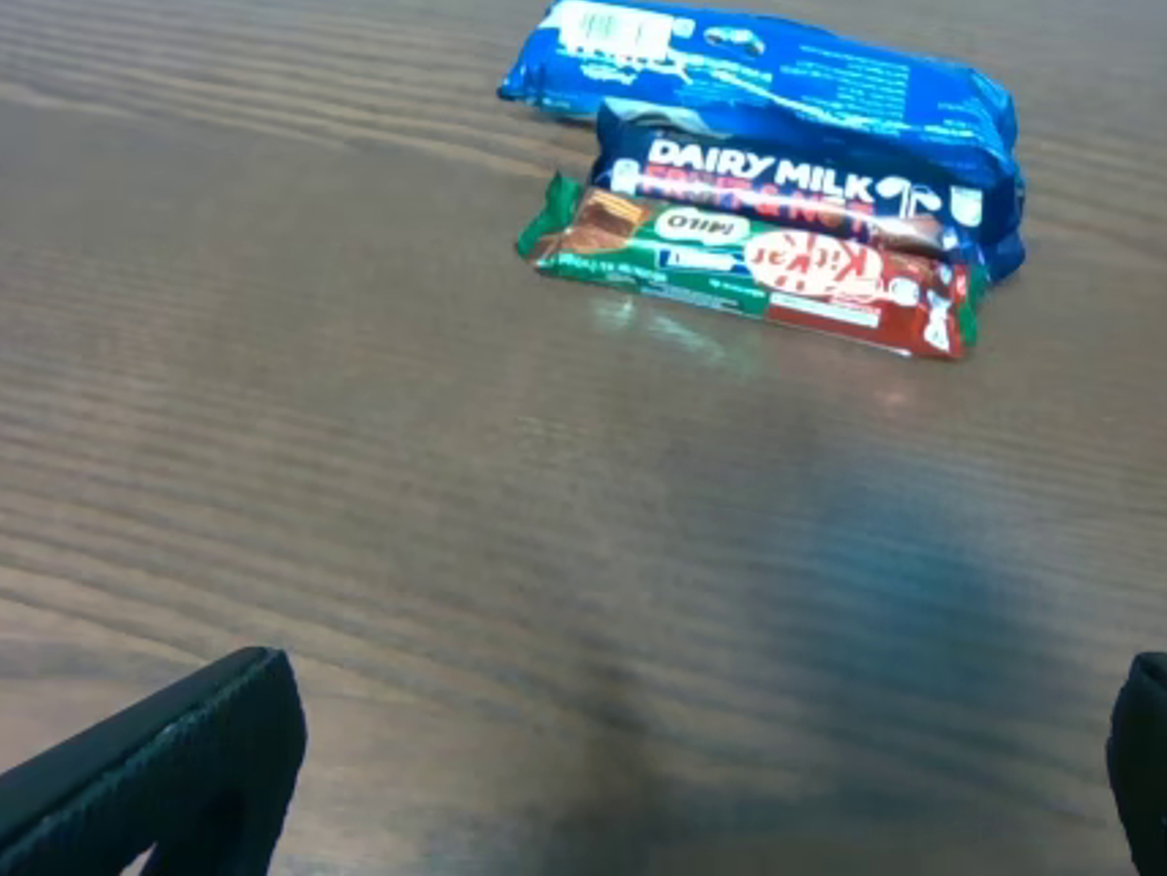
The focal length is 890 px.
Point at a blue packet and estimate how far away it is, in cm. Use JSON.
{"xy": [726, 66], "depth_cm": 29.0}
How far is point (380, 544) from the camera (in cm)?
22.3
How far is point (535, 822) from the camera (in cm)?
18.7
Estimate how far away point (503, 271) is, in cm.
28.1
